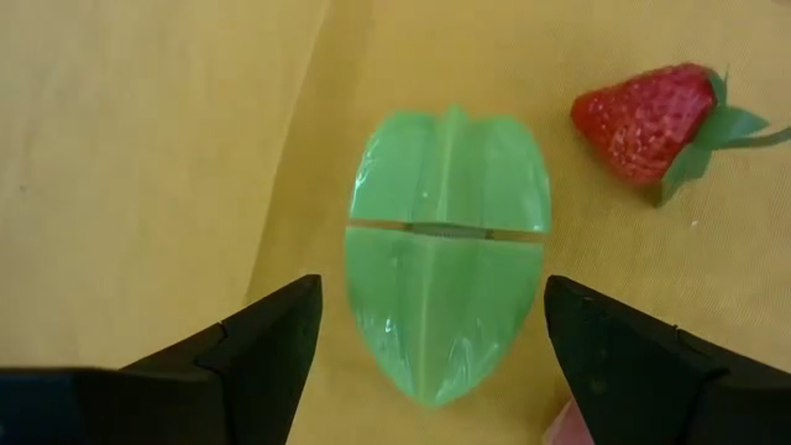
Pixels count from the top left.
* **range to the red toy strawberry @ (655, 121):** 9.8 cm
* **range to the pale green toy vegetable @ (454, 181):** 9.6 cm
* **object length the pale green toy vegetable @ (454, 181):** 7.0 cm
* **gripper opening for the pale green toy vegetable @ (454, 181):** 4.9 cm
